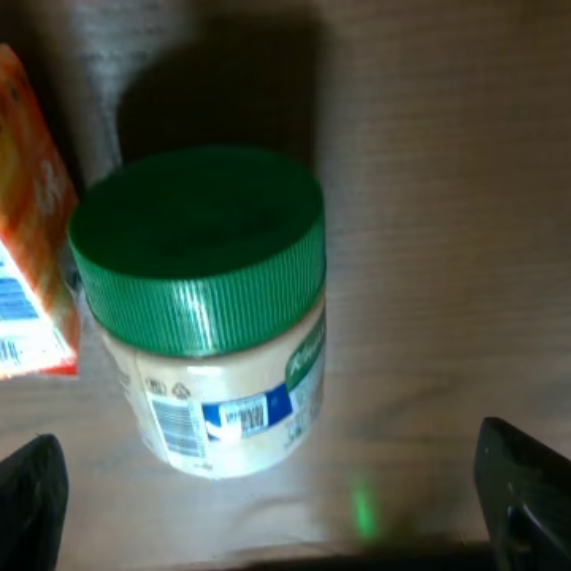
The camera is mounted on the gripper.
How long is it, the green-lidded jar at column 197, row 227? 9.8 centimeters.
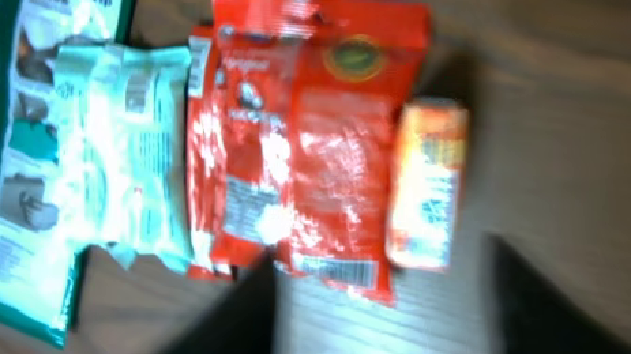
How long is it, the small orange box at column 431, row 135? 7.6 centimeters.
